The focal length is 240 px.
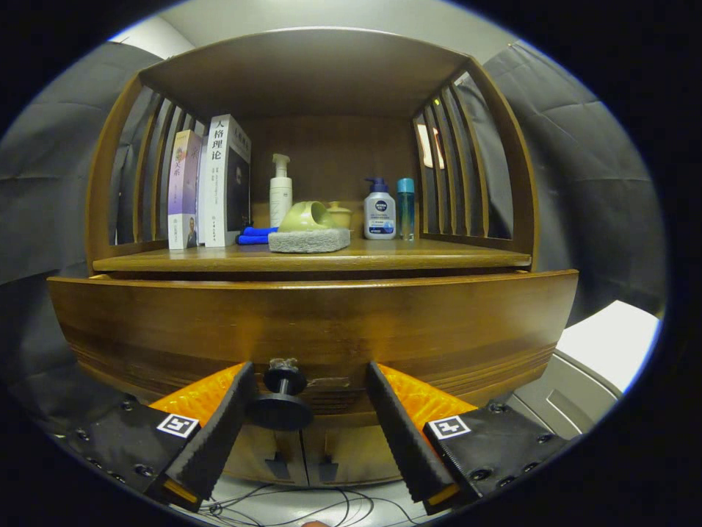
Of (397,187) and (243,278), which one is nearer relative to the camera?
(243,278)

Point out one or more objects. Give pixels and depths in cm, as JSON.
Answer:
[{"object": "white pump bottle", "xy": [280, 191], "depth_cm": 41.7}, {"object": "grey sponge", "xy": [309, 235], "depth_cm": 21.6}, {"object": "white-and-blue bottle", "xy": [380, 212], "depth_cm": 45.1}, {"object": "countertop stand books", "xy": [210, 181], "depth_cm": 30.9}, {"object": "blue cloth", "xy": [255, 232], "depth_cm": 36.3}]

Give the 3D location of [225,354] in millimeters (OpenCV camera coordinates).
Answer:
(-78, 67, 128)

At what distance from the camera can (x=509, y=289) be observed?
151mm

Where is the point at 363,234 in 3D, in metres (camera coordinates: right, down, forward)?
(0.028, -0.072, 0.528)

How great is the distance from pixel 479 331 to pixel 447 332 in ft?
0.099

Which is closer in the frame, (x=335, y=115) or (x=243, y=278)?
(x=243, y=278)

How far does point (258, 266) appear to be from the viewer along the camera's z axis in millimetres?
188

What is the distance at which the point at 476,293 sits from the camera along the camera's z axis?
14.7 centimetres

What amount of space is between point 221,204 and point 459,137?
422 mm

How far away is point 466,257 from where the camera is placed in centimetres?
21.4

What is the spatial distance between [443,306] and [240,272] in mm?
160

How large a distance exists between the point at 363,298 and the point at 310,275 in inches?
2.85

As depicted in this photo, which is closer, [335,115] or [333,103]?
[333,103]

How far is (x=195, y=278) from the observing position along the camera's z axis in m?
0.183

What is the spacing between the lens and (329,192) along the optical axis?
0.530 meters

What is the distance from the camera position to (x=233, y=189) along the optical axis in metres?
0.362

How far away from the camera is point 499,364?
161 millimetres
